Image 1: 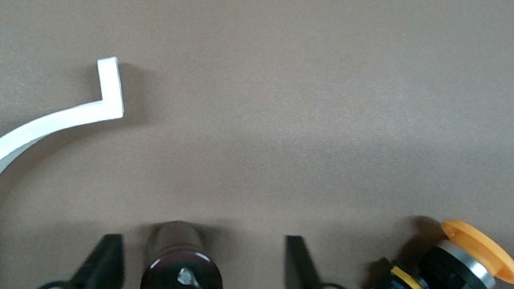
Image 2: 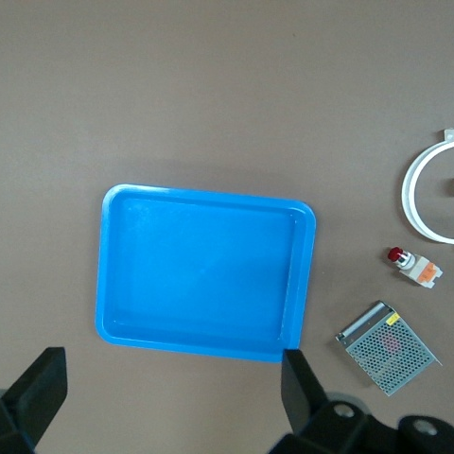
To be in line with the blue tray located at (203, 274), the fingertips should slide 2.1 cm to the right.
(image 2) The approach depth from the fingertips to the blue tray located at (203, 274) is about 44.3 cm.
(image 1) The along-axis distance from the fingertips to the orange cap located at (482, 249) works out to 2.3 cm.
